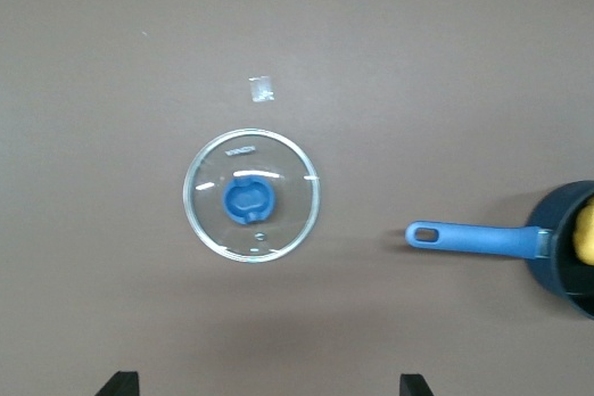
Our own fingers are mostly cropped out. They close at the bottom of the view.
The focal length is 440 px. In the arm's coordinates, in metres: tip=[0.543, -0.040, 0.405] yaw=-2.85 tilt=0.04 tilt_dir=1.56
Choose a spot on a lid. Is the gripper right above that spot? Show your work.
Lid: pixel (250, 196)
Going straight down, the gripper lands at: (296, 221)
Error right in the image ≈ -0.055 m
Error up in the image ≈ 0.036 m
Image right, in the arm's axes = (cos(yaw), sin(yaw)) = (cos(-2.85), sin(-2.85)) = (-0.958, -0.287)
Image up, in the arm's axes = (-sin(yaw), cos(yaw)) = (0.287, -0.958)
Move = error right · image right + error up · image up = -0.055 · (-0.958, -0.287) + 0.036 · (0.287, -0.958) = (0.063, -0.019) m
Goal = tip + move = (0.543, -0.040) + (0.063, -0.019) = (0.606, -0.059) m
Distance to move = √(0.063² + (-0.019)²) = 0.066 m
Lined up (within 0.02 m)? 0.066 ≥ 0.02, so no
